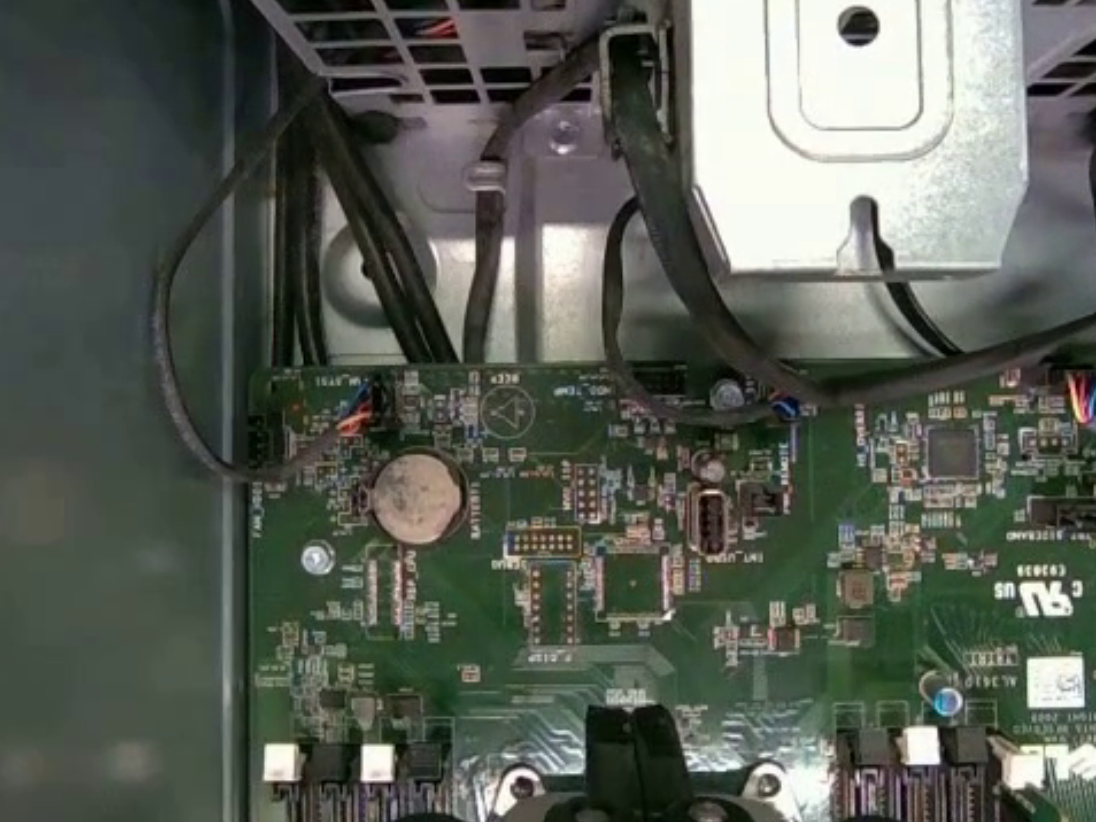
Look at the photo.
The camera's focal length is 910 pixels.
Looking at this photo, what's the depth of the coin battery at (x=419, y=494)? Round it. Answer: 20 cm
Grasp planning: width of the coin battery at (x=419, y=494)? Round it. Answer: 2 cm
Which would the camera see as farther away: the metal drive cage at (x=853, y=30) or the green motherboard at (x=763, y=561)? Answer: the green motherboard
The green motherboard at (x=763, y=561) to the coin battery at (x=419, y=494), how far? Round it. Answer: 8 cm
